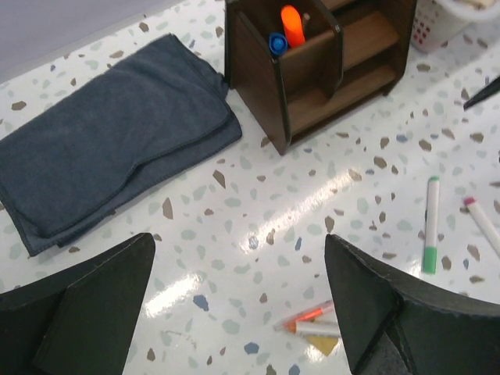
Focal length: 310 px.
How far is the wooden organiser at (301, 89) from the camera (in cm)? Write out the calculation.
Physical size ≈ 22.9 cm
Edges: (226, 77), (401, 77)
Size in the image = 401 - 226 = 175 px
Distance from the camera = focal length × physical size / size in the image = 310 × 22.9 / 175 = 40.6 cm
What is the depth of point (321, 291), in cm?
34.9
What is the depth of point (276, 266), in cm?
35.5
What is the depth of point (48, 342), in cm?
7.0
